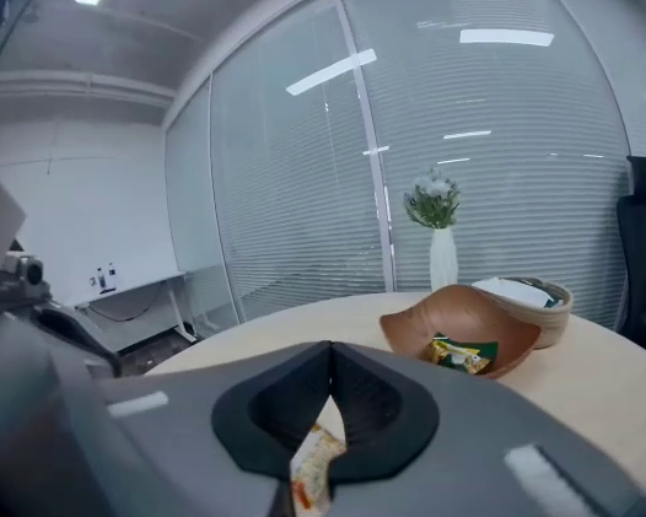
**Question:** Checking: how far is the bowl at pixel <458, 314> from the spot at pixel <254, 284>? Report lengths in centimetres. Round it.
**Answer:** 104 centimetres

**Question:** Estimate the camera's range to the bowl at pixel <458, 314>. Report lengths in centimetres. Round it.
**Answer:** 31 centimetres

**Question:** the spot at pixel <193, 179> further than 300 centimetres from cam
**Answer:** no

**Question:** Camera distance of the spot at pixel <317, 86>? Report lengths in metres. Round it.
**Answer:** 0.65 metres

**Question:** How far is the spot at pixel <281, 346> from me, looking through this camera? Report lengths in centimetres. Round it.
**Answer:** 40 centimetres

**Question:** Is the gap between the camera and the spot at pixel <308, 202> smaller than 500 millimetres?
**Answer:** no

